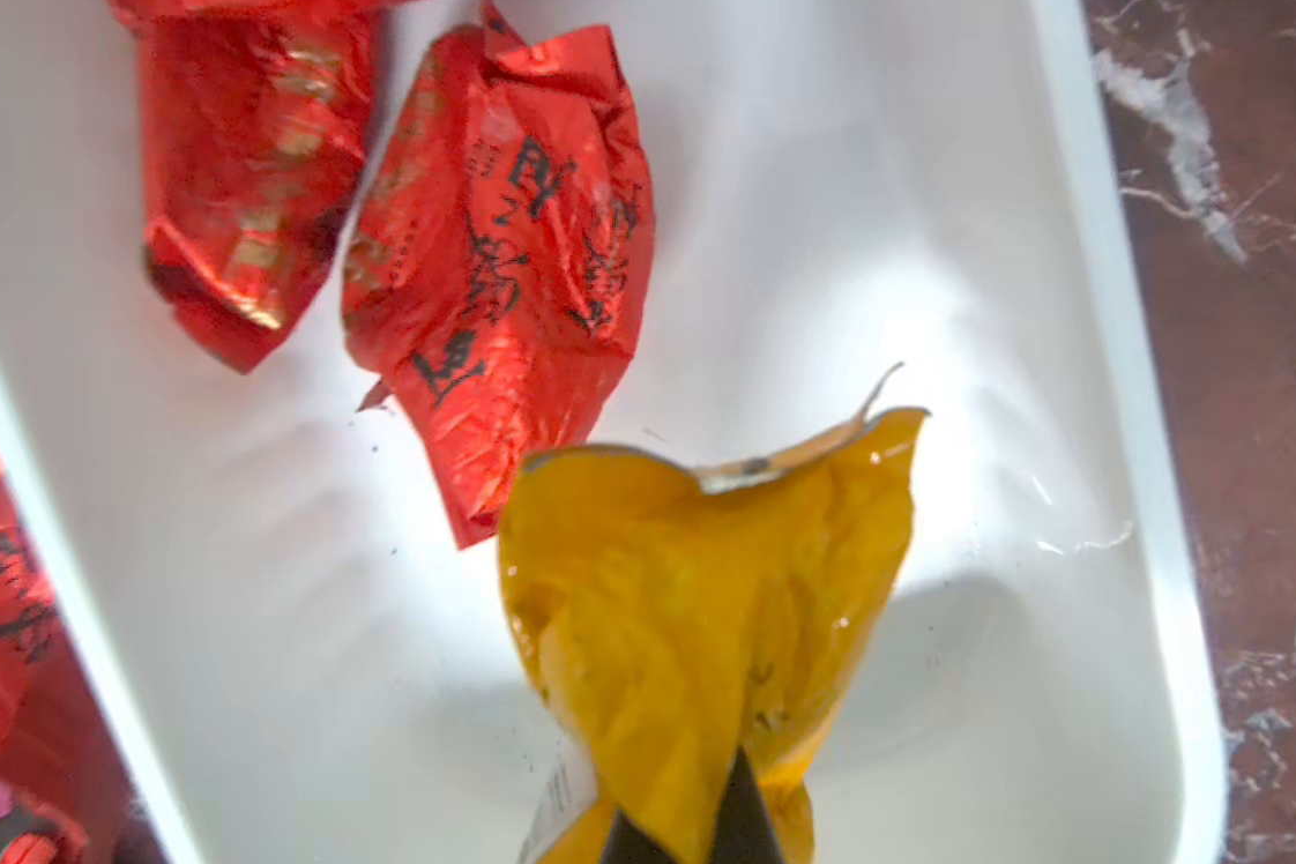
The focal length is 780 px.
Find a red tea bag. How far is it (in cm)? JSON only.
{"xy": [506, 235], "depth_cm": 13.5}
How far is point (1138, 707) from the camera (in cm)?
11.5
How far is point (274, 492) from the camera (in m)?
0.162
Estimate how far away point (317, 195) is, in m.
0.147
